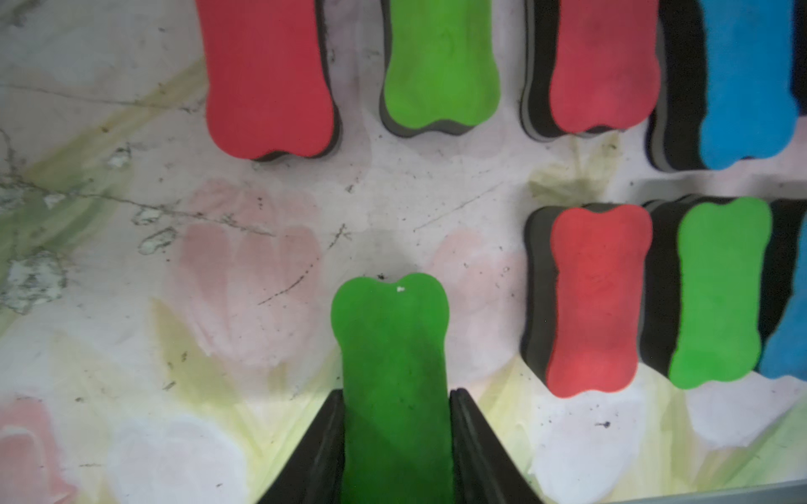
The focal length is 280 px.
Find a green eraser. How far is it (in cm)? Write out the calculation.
Pixel: (388, 319)
Opposite edges: (343, 391), (446, 388)
Span in the image = √((446 − 343)² + (391 − 388)²) = 103 px
True span ≈ 3.1 cm
Depth = focal length × true span ÷ span in the image = 280 × 3.1 ÷ 103 = 8.4 cm
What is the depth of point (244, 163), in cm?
10.7
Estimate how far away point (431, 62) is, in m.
0.09
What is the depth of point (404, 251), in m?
0.12
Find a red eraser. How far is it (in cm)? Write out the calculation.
Pixel: (270, 102)
Opposite edges: (209, 82), (325, 72)
Span in the image = √((325 − 209)² + (82 − 72)²) = 116 px
True span ≈ 3.4 cm
Depth = focal length × true span ÷ span in the image = 280 × 3.4 ÷ 116 = 8.2 cm
